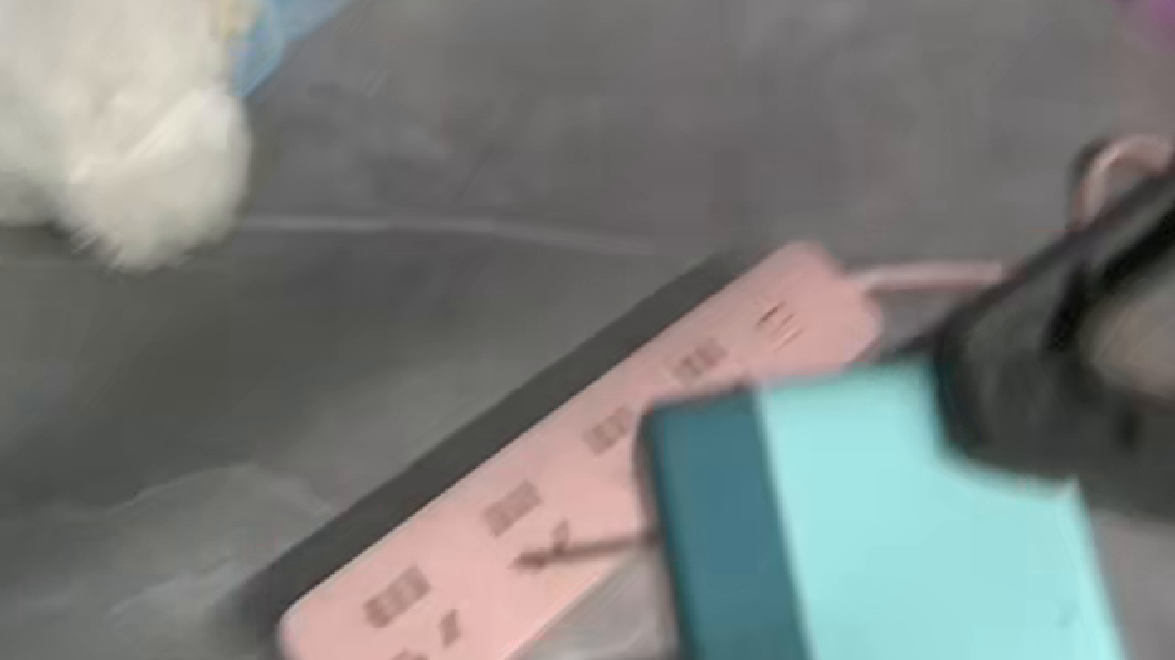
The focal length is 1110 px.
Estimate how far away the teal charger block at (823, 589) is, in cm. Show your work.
Actual span ≈ 4.6 cm
Endpoints: (677, 617), (1090, 541)
Span in the image = √((1090 - 677)² + (617 - 541)²) = 420 px
Distance = focal length × actual span / span in the image = 1110 × 4.6 / 420 = 12.2 cm
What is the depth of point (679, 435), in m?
0.13
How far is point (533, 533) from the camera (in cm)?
32.0
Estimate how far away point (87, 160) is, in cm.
31.5
